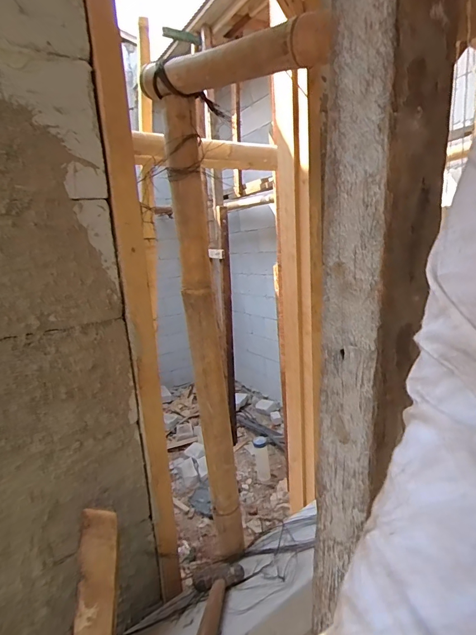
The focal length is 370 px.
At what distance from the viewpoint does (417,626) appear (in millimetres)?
113

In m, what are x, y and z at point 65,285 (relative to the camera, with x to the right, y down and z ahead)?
(-0.281, -0.052, 0.600)

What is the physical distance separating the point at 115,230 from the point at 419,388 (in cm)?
56.9

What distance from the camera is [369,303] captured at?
0.230m

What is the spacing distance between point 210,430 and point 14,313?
425mm

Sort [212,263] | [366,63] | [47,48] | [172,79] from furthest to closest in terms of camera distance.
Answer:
1. [212,263]
2. [172,79]
3. [47,48]
4. [366,63]

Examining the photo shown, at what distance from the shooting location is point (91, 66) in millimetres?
578

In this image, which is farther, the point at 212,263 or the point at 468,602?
the point at 212,263

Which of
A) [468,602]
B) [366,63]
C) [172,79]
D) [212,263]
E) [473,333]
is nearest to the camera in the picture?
[468,602]

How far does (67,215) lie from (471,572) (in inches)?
24.95

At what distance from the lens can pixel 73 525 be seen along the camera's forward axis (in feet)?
2.241

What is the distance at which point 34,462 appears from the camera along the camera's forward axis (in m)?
0.631

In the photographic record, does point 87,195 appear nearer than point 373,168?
No

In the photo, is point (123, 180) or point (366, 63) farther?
point (123, 180)

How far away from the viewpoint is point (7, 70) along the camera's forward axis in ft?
1.720

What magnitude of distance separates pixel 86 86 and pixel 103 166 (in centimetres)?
11.8

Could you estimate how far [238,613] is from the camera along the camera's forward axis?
2.152ft

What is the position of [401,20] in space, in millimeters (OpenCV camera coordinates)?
(87, -158, 197)

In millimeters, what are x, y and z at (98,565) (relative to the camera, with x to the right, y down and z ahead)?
(-220, 391, 583)

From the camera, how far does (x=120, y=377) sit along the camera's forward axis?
2.185ft

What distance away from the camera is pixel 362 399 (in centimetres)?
24.4

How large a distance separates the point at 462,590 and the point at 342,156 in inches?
8.72

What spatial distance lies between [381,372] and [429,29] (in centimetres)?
20.0
